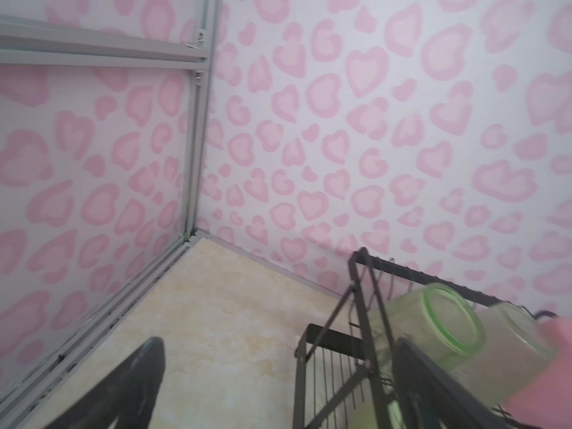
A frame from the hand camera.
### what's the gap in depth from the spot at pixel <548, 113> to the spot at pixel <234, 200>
The spot at pixel <234, 200> is farther from the camera than the spot at pixel <548, 113> by 21.0 cm.

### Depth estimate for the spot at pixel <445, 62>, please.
The photo places the spot at pixel <445, 62> at a depth of 40.3 cm.

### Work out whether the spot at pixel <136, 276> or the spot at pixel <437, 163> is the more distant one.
Between the spot at pixel <136, 276> and the spot at pixel <437, 163>, the greater distance from the camera belongs to the spot at pixel <136, 276>.

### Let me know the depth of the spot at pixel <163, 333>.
The z-distance from the camera to the spot at pixel <163, 333> is 42.0 cm.

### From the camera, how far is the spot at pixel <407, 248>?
From the lens, the spot at pixel <407, 248> is about 55.0 cm away.

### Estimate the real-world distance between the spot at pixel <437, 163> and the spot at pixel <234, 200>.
The direct distance between the spot at pixel <437, 163> and the spot at pixel <234, 200> works out to 44.6 cm.

